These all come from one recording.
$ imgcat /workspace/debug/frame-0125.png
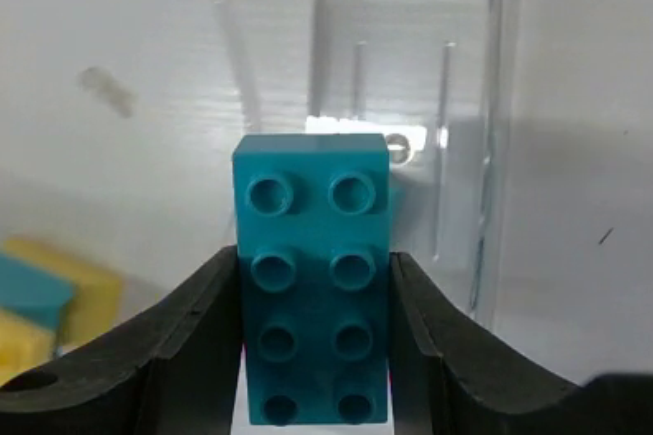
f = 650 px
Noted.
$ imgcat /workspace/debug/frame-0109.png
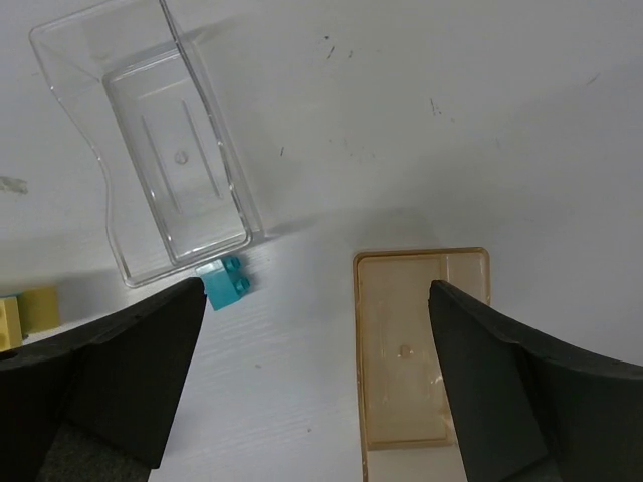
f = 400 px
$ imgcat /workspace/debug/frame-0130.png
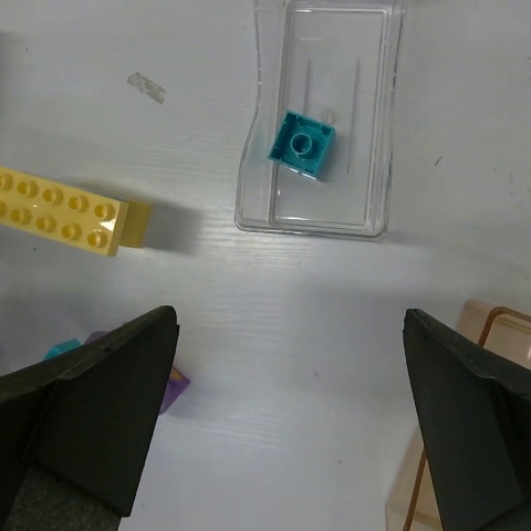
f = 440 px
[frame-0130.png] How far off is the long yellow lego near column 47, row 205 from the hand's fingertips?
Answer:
It measures 0.173 meters.
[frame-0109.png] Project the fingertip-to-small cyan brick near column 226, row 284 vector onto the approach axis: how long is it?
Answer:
About 0.063 meters.
